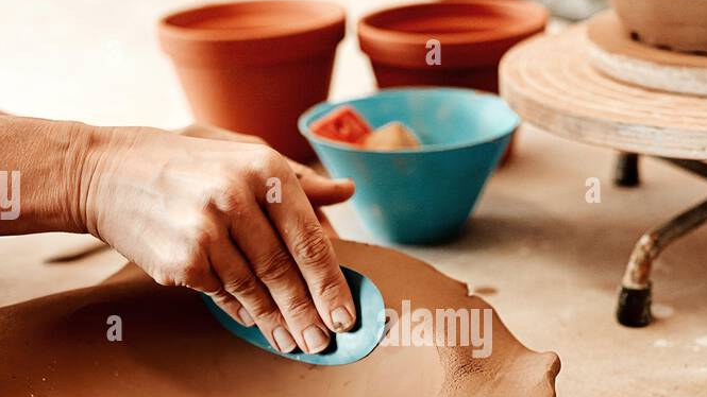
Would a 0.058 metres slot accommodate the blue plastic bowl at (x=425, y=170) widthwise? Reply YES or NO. NO
